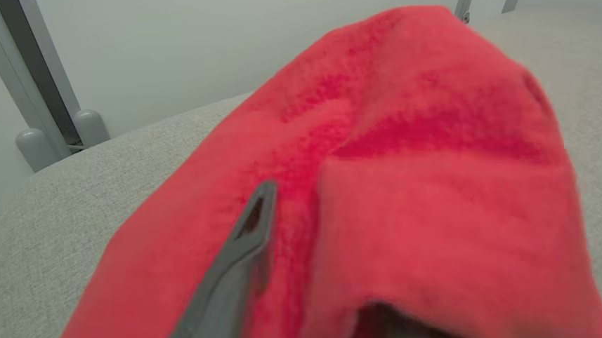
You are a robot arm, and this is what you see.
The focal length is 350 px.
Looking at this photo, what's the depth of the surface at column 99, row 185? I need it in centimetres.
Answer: It's 26.8 centimeters away.
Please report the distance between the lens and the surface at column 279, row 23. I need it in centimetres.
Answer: About 66.5 centimeters.
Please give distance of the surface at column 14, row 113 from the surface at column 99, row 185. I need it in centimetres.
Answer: Just about 33.3 centimeters.
